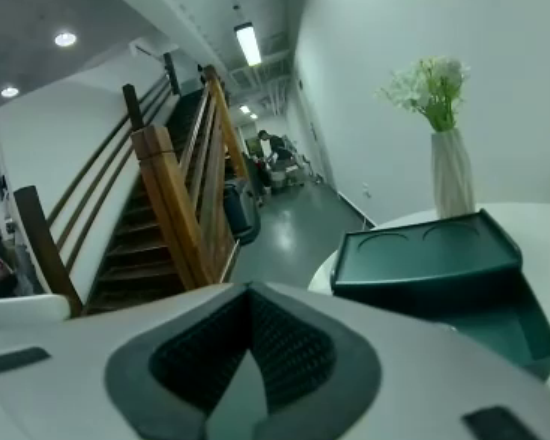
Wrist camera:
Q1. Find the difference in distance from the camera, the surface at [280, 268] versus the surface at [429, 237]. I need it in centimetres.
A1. around 164 centimeters

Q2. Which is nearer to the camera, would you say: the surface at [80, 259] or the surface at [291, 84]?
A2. the surface at [80, 259]

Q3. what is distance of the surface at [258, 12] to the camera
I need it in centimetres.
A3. around 193 centimeters

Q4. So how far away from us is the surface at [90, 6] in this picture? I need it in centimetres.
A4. around 105 centimeters

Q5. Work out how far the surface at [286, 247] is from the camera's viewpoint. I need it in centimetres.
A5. around 228 centimeters

